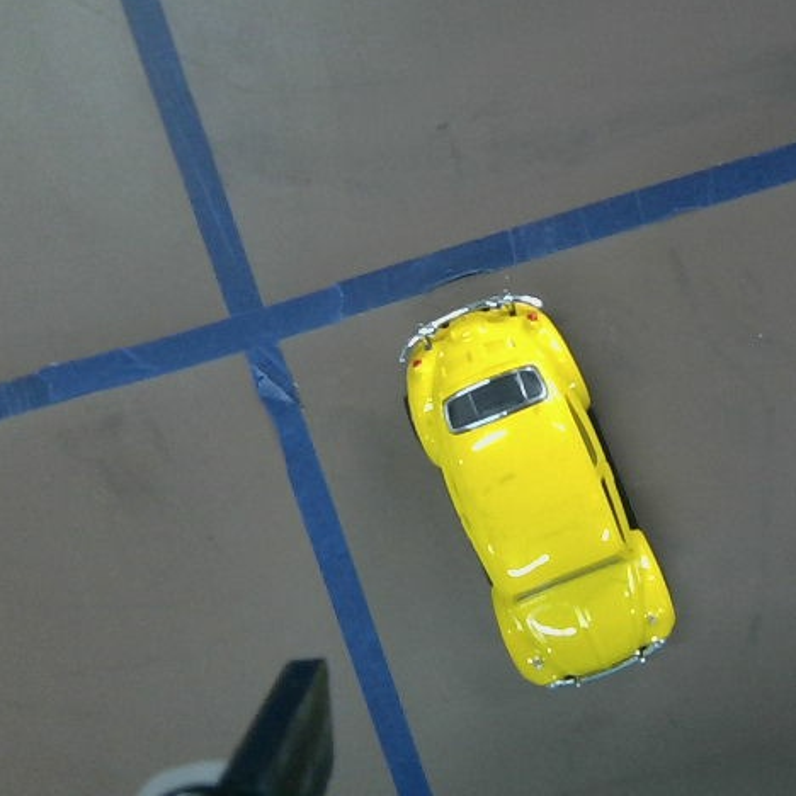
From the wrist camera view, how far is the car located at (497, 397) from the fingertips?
About 2.8 inches straight-line.
